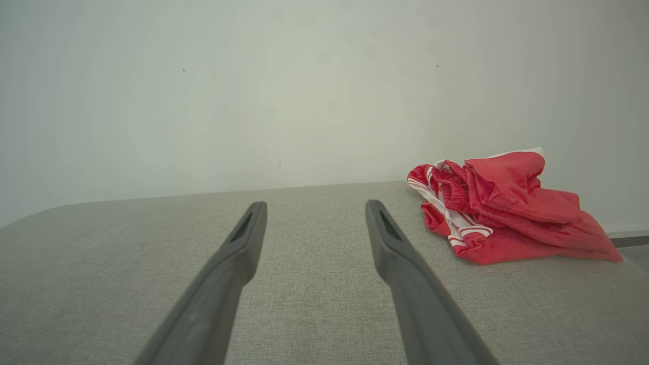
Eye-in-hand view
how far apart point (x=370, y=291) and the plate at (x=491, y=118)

I don't see any plate in this image.

Hey, which is nearer the camera, point (x=526, y=279) or point (x=67, y=226)?

Point (x=526, y=279).

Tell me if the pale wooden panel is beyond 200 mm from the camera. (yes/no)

I don't see the pale wooden panel anywhere in the frame.

How far apart, point to point, are point (x=300, y=117) and point (x=465, y=128)?

391 mm.

Please tell me the depth of the garment as seen from the camera.

265 mm.

